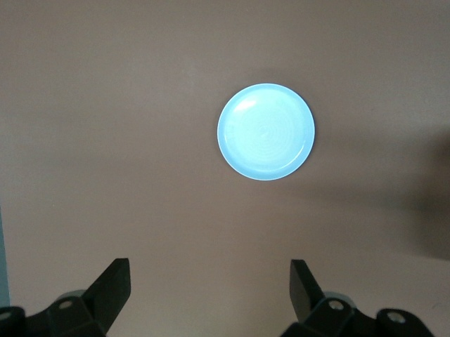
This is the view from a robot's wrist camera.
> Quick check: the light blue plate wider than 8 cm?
Yes
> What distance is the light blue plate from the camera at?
About 53.1 cm
